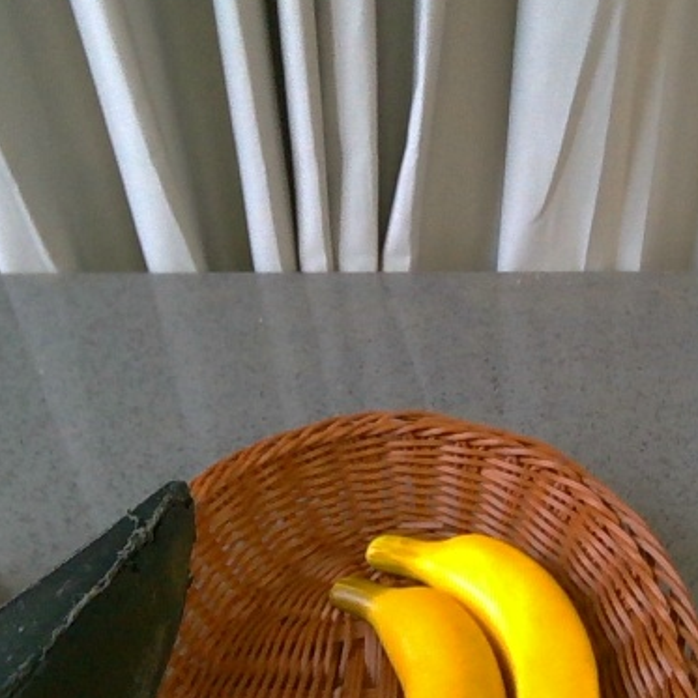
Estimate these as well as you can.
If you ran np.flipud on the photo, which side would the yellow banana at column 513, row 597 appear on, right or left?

right

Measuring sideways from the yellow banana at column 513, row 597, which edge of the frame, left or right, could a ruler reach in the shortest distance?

right

